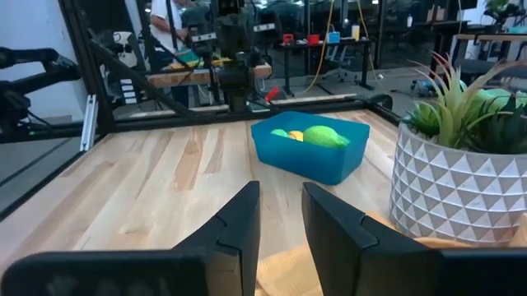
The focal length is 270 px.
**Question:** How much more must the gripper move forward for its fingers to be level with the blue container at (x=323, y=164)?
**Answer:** Estimated 283 mm.

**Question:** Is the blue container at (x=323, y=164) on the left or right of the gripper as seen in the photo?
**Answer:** It's right for the blue container at (x=323, y=164).

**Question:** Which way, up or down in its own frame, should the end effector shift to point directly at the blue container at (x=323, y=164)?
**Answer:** Go down.

